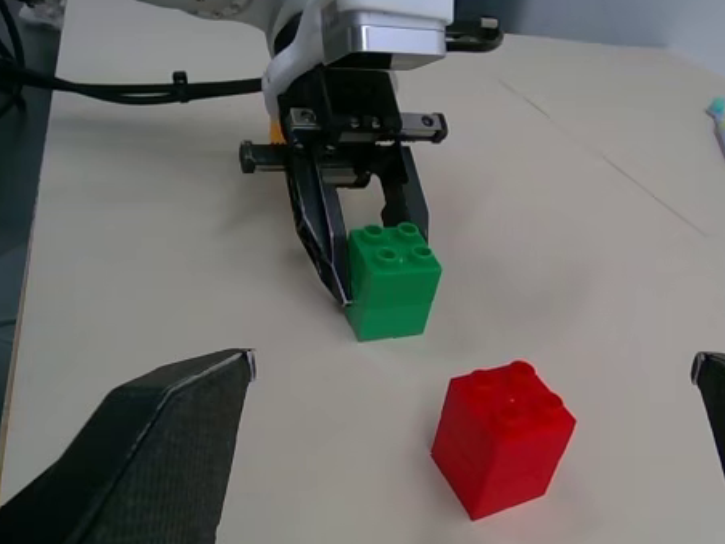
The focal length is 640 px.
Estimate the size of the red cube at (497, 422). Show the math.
Actual span ~ 4.9 cm
Opposite edges: (478, 370), (526, 501)
Apparent span = sqrt((526 - 478)**2 + (501 - 370)**2) = 140 px
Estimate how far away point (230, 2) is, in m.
0.31
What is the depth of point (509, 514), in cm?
21.3
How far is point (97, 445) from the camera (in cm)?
6.4
